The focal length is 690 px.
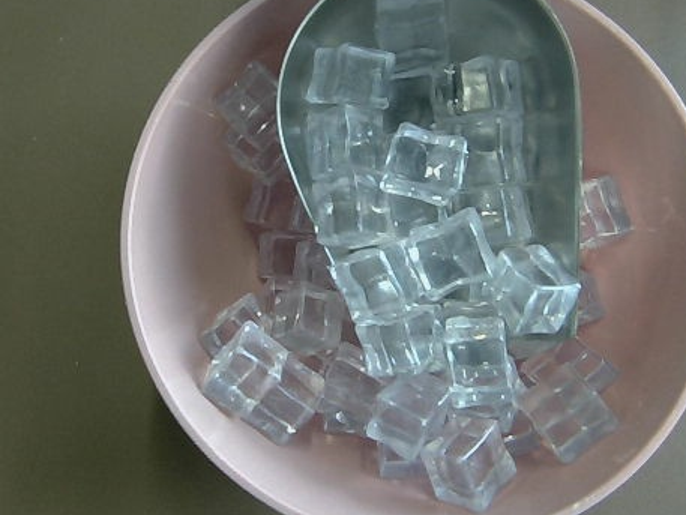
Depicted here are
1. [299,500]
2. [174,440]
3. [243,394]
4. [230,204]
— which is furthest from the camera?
[174,440]

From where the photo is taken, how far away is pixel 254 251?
0.31m

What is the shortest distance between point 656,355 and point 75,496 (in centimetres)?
24.9

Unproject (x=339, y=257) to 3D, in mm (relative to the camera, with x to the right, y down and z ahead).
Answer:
(-1, 0, 242)

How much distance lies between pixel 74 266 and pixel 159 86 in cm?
9.6

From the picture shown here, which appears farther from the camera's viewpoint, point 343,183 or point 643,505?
point 643,505

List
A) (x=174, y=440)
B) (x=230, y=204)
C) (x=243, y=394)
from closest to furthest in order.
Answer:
(x=243, y=394)
(x=230, y=204)
(x=174, y=440)

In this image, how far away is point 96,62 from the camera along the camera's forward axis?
331 mm

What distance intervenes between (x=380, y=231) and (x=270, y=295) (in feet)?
0.24

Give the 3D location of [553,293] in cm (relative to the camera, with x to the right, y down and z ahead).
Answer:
(7.0, 1.2, 23.6)

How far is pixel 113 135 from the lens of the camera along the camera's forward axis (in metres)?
0.33

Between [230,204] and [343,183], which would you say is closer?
[343,183]

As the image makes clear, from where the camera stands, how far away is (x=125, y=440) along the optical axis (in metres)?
0.31

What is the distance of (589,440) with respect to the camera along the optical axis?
0.819 feet

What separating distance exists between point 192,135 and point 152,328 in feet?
0.24

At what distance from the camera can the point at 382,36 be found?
0.24 metres

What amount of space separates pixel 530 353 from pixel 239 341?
10.7cm

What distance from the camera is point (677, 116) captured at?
0.799 ft

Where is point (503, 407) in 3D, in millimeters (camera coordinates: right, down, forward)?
(56, 52, 248)

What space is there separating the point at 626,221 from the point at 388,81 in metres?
0.11

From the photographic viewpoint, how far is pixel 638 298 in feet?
0.90

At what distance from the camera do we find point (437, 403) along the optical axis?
0.798 ft
